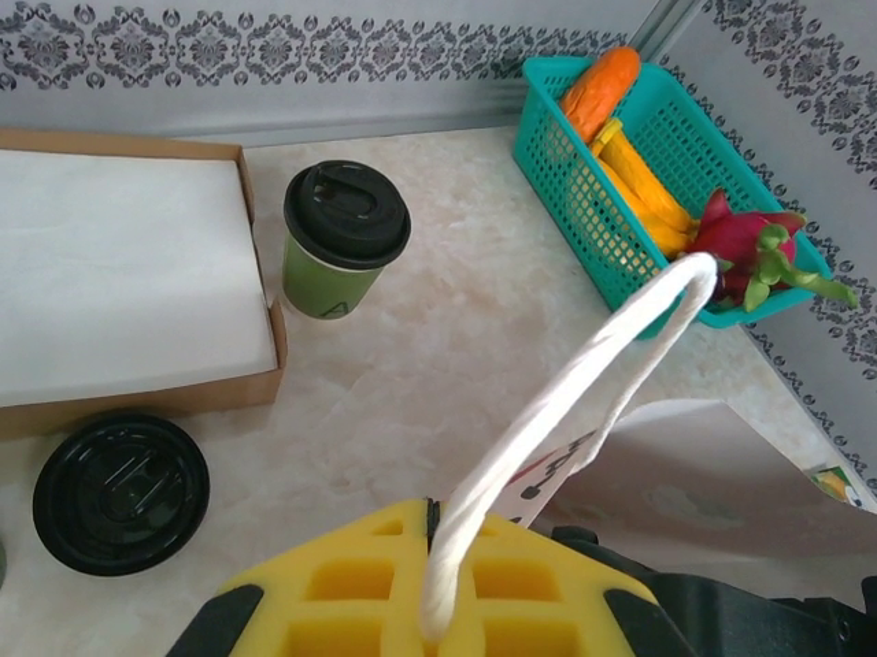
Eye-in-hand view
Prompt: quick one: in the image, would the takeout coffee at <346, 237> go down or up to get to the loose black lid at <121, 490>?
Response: down

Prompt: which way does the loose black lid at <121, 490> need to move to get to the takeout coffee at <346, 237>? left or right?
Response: right

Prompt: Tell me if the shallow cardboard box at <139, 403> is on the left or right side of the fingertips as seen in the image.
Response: left

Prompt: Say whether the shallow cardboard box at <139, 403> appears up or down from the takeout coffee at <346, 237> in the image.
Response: down

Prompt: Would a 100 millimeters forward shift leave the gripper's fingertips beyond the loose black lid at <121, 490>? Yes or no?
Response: no

